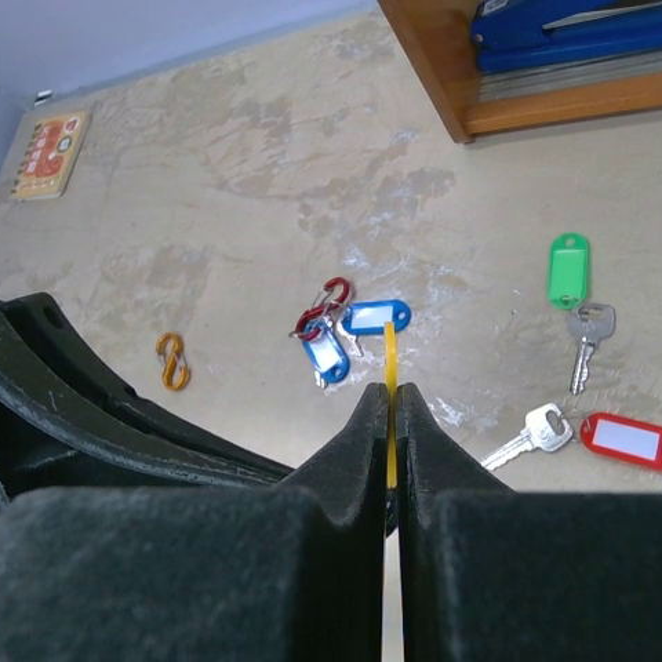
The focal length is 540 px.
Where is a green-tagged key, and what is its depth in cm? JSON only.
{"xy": [570, 251], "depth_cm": 31.8}
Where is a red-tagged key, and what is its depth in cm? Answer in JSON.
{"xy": [618, 437], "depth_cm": 27.2}
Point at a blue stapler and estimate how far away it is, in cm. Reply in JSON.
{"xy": [515, 33], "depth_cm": 35.0}
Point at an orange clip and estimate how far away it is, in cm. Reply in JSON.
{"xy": [171, 357], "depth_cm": 42.5}
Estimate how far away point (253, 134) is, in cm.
47.6
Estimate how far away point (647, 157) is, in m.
0.32
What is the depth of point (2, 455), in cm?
12.4
